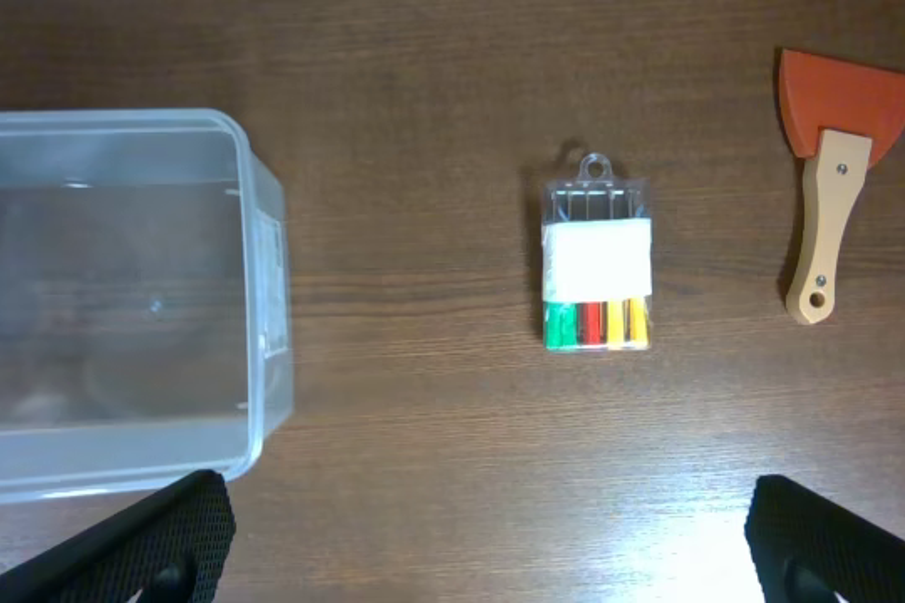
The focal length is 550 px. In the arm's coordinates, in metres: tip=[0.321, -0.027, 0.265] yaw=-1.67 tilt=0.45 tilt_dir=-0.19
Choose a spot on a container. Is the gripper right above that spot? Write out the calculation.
Container: at (123, 354)
Going straight down, the gripper lands at: (467, 358)
Gap right in the image ≈ -0.232 m
Gap up in the image ≈ 0.001 m
Image right, in the arm's axes = (cos(yaw), sin(yaw)) = (cos(-1.67), sin(-1.67)) = (-0.099, -0.995)
Image up, in the arm's axes = (-sin(yaw), cos(yaw)) = (0.995, -0.099)
Move = gap right × image right + gap up × image up = -0.232 × (-0.099, -0.995) + 0.001 × (0.995, -0.099) = (0.024, 0.231) m
Target = tip + move = (0.321, -0.027) + (0.024, 0.231) = (0.345, 0.204) m
Length of the move = √(0.024² + 0.231²) = 0.232 m
Lined up (within 0.02 m)? 0.232 ≥ 0.02, so no
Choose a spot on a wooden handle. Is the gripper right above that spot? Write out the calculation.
Wooden handle: at (833, 176)
Going straight down, the gripper lands at: (467, 358)
Gap right in the image ≈ 0.244 m
Gap up in the image ≈ 0.125 m
Image right, in the arm's axes = (cos(yaw), sin(yaw)) = (cos(-1.67), sin(-1.67)) = (-0.099, -0.995)
Image up, in the arm's axes = (-sin(yaw), cos(yaw)) = (0.995, -0.099)
Move = gap right × image right + gap up × image up = 0.244 × (-0.099, -0.995) + 0.125 × (0.995, -0.099) = (0.100, -0.255) m
Target = tip + move = (0.321, -0.027) + (0.100, -0.255) = (0.421, -0.282) m
Length of the move = √(0.100² + (-0.255)²) = 0.274 m
Lined up (within 0.02 m)? 0.274 ≥ 0.02, so no
